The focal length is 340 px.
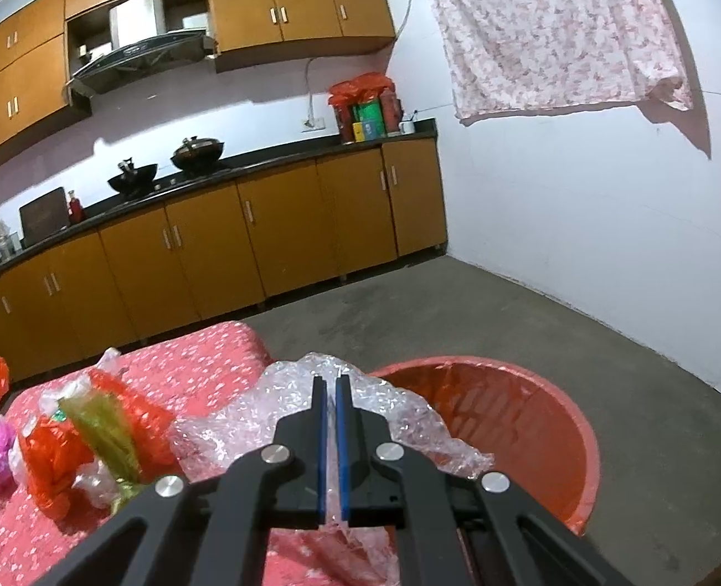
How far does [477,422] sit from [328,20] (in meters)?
2.17

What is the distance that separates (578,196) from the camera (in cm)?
110.7

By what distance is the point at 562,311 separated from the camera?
132.2 cm

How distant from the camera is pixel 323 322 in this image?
5.225 ft

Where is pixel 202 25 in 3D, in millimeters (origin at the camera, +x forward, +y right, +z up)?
(1538, -984, 1791)

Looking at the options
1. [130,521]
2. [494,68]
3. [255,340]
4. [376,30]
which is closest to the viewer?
[130,521]

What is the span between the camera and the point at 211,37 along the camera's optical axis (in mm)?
1370

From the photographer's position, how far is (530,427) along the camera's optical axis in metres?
0.32

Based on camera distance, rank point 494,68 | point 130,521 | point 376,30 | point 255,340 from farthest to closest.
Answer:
point 376,30 > point 494,68 > point 255,340 > point 130,521

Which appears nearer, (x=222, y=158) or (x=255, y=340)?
(x=255, y=340)

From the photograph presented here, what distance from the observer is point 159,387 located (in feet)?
1.34

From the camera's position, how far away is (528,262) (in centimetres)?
150.6

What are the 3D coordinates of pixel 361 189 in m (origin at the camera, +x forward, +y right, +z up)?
(1.783, 0.013, 0.561)

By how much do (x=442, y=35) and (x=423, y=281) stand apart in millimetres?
1372

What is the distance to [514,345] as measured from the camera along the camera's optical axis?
1181 mm

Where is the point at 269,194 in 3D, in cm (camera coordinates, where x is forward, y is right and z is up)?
(160.9, -44.5, 49.4)

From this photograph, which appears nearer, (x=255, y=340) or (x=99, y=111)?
(x=255, y=340)

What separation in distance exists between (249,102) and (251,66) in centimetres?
27.0

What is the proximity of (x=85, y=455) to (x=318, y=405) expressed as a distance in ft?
0.98

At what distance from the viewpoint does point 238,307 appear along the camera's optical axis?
5.675 ft

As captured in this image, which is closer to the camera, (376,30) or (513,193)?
(513,193)

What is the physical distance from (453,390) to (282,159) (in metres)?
1.51

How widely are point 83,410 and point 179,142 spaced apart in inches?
82.53
